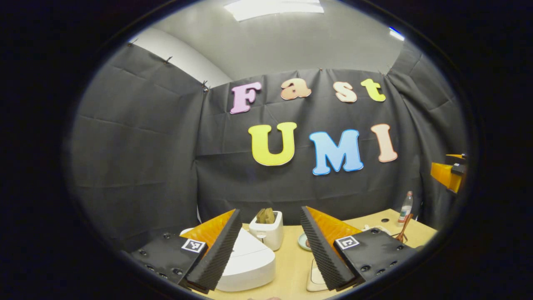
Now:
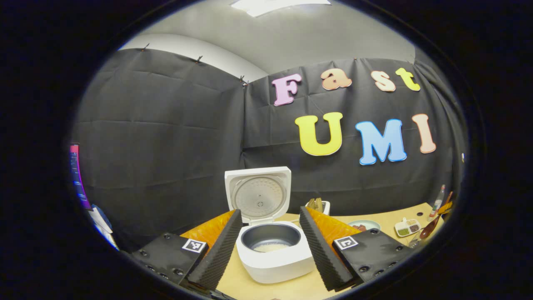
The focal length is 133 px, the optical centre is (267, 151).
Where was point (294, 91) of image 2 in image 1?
[251, 99]
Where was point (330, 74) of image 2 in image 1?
[291, 84]
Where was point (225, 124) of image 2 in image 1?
[179, 129]
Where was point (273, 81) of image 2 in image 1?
[233, 89]
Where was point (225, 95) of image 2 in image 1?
[184, 100]
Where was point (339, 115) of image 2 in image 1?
[294, 125]
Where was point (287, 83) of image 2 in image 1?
[247, 91]
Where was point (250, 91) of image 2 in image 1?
[209, 97]
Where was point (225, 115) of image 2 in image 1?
[180, 120]
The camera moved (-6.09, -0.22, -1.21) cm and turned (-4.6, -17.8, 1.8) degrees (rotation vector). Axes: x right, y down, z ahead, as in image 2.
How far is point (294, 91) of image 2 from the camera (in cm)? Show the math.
In image 1: (251, 99)
Lens distortion: too large to triangulate
Depth ~ 104.9 cm
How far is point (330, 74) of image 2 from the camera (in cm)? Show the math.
In image 1: (291, 84)
Lens distortion: too large to triangulate
Depth ~ 84.6 cm
